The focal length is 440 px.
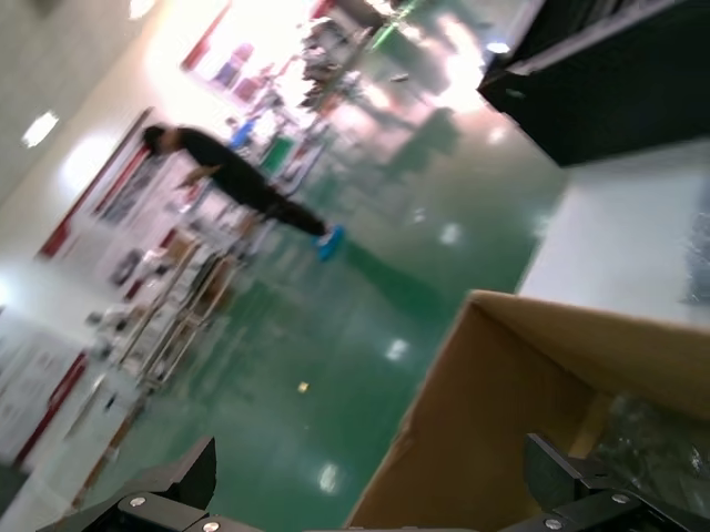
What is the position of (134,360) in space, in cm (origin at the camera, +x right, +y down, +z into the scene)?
(-309.5, 137.7, 615.9)

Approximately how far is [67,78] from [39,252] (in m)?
2.435

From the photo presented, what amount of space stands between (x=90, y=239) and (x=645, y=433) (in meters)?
7.253

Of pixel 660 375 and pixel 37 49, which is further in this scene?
pixel 37 49

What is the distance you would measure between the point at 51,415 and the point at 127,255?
244.1 cm

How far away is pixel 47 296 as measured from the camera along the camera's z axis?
6112 millimetres

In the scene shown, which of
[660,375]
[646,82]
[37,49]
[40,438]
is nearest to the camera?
[660,375]

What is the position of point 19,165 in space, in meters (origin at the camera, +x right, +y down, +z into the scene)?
(-4.635, -1.373, 5.995)

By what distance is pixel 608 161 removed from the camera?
0.507m

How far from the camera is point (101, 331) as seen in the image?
6151 millimetres

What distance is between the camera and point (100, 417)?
20.315ft

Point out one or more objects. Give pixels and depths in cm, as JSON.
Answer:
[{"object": "bag", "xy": [653, 443], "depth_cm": 28.4}, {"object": "wall", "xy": [498, 421], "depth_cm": 32.2}]

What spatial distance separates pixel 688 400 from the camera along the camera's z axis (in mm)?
252

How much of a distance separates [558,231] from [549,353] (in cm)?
23.4

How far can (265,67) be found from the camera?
6.805 meters

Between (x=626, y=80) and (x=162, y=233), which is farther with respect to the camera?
(x=162, y=233)

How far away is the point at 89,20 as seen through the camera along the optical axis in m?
5.497

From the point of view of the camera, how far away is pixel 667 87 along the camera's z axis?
15.10 inches
